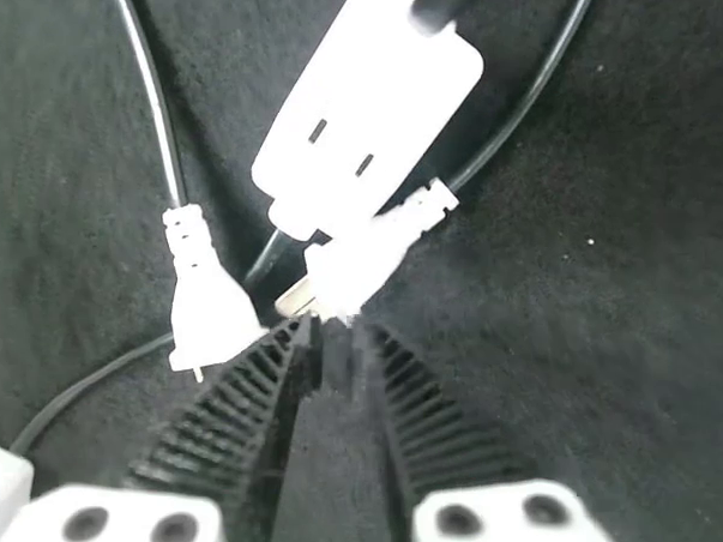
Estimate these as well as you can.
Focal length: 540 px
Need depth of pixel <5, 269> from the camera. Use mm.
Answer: 164 mm, roughly.
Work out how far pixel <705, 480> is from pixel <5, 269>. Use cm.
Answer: About 20.6 cm, straight-line.
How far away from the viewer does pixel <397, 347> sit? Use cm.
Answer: Around 11.8 cm.
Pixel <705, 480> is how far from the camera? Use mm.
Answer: Its depth is about 145 mm.
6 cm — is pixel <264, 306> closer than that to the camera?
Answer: No
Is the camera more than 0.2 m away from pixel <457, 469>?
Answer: No
